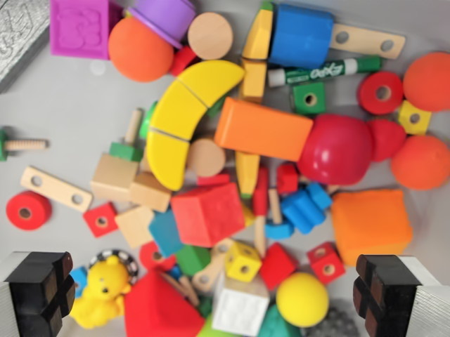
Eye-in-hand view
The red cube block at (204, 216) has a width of 73mm.
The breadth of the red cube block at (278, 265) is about 42mm.
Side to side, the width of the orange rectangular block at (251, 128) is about 45mm.
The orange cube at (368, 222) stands 54mm high.
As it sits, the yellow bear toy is 39mm tall.
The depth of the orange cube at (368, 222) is 398mm.
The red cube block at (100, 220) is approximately 38mm in width.
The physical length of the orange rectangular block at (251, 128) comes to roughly 89mm.
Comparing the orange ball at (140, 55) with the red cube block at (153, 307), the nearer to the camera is the orange ball.
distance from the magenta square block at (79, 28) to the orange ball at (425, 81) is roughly 336mm
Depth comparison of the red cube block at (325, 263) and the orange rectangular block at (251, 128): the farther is the red cube block.
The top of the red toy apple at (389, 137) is 41mm above the table.
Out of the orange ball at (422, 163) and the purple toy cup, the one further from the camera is the orange ball.
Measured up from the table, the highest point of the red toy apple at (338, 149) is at 70mm.
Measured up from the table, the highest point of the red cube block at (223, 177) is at 31mm.
